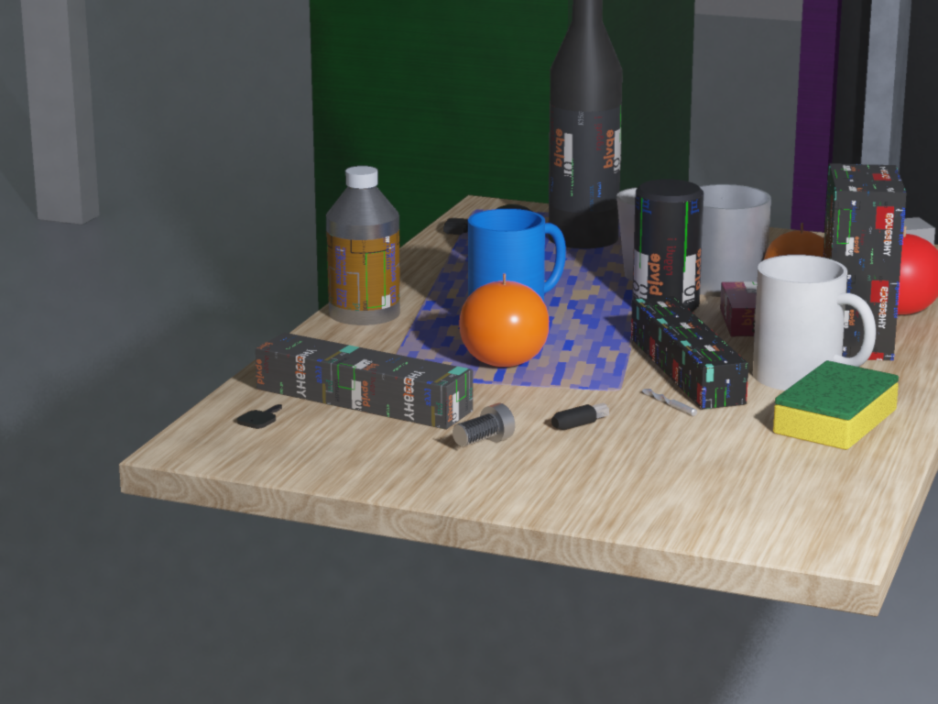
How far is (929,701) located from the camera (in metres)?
2.688

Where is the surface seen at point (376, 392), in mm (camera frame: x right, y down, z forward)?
(-79, 35, 1818)

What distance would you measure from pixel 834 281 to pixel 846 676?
1.037m

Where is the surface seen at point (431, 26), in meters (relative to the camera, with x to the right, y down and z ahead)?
(-0.062, -0.548, 3.553)

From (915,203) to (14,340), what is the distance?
1.668 meters

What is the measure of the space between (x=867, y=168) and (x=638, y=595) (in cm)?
113.3

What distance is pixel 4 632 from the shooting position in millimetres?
2864

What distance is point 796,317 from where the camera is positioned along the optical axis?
185.1cm

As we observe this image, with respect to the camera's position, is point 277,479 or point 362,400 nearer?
point 277,479

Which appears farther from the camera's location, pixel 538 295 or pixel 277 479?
pixel 538 295

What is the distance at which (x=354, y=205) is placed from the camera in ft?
6.587

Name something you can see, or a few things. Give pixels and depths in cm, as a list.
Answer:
- box (690,352): 185.2 cm
- bottle (363,253): 201.1 cm

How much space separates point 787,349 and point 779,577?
354mm

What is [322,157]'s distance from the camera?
370.9cm

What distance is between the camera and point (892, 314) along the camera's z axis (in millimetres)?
1928

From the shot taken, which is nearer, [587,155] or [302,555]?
[587,155]

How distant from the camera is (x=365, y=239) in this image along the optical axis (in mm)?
2007

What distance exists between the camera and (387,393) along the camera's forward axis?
5.949ft
